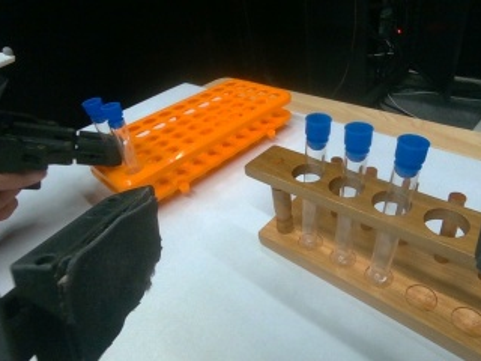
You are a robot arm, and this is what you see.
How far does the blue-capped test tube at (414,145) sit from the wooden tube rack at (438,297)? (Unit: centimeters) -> 11.4
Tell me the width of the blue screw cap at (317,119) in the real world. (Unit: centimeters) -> 1.5
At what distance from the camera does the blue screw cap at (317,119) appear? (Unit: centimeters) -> 19.9
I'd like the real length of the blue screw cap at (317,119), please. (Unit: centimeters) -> 2.2
